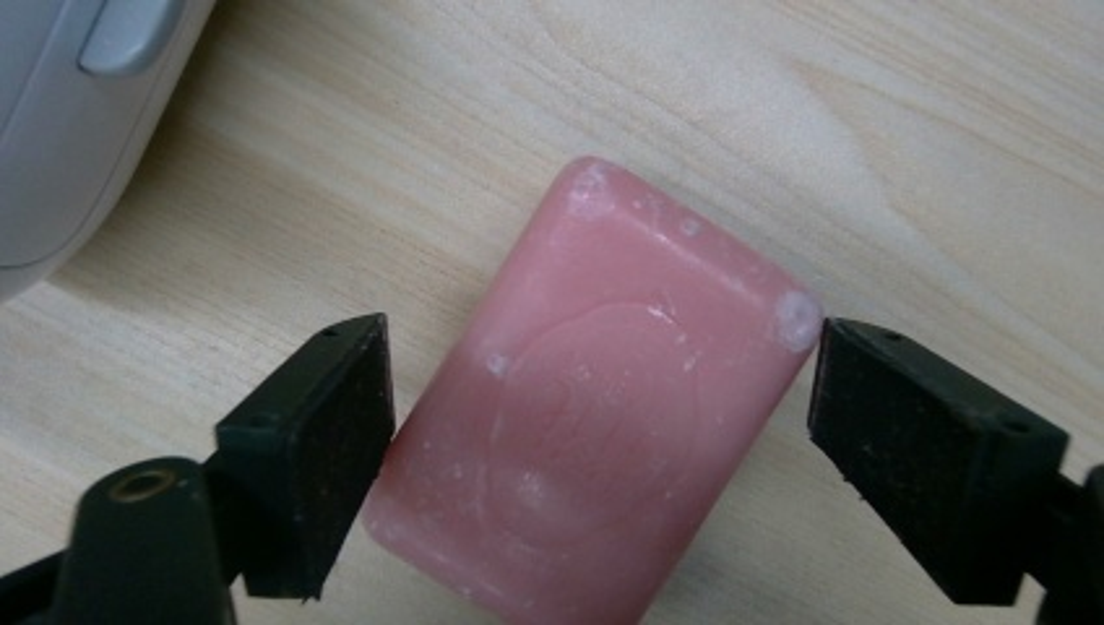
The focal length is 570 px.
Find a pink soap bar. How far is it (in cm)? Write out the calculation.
Pixel: (600, 399)
Endpoints: (466, 334), (721, 492)
Apparent size = √((721 - 466)² + (492 - 334)²) = 300 px
Physical size ≈ 5.0 cm
Distance = focal length × physical size / apparent size = 570 × 5.0 / 300 = 9.5 cm
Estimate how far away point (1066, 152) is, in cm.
12.0
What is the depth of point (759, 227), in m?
0.12
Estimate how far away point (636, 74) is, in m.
0.12
